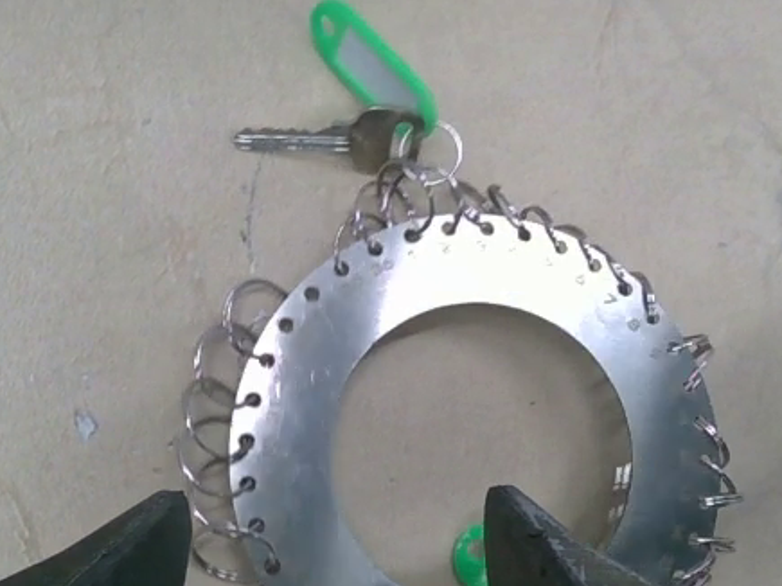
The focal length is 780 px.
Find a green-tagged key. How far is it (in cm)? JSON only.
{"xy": [358, 56], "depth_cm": 23.3}
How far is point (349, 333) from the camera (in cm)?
21.4
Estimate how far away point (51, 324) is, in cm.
19.8
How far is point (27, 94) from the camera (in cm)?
20.0
